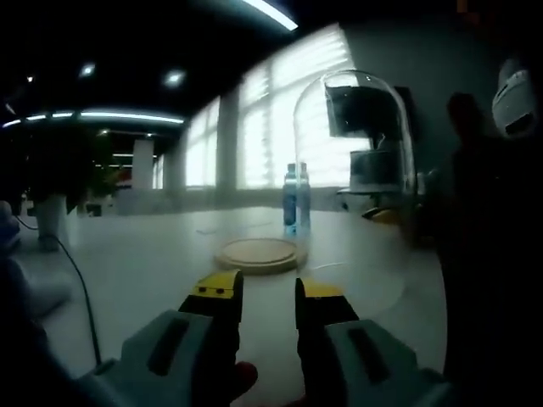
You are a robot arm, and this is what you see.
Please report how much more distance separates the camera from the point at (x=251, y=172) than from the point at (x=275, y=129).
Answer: approx. 30 cm
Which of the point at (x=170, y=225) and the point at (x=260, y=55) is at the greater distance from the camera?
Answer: the point at (x=260, y=55)
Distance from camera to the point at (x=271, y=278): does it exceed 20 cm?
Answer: yes
